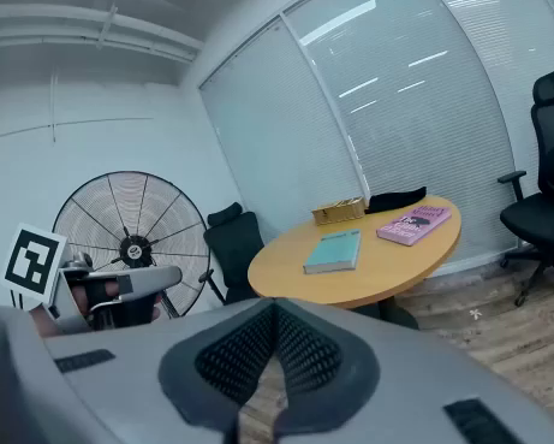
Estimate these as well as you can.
**Question:** How far apart are the spot at pixel x=206, y=130 and the spot at pixel x=325, y=267 in real space, point to point? In m, please.
**Answer:** approx. 1.671m

**Question:** How far apart are the spot at pixel x=215, y=140 and the spot at pixel x=405, y=202 in real space, point to point? In m, please.
**Answer:** approx. 1.605m

**Question:** How far apart are the spot at pixel x=381, y=155 and the spot at pixel x=154, y=237 in real space, point to point? In m, please.
**Answer:** approx. 1.396m

